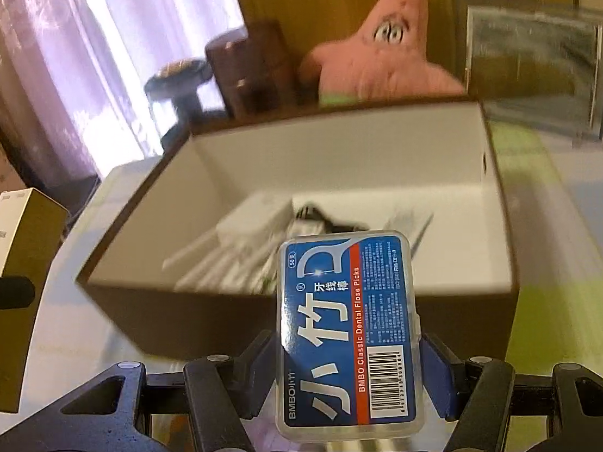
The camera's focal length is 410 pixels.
Measured across, the blue label located at x=344, y=322 comes to 1.7 in.
From the lens, the brown box located at x=363, y=161 is about 17.8 in away.
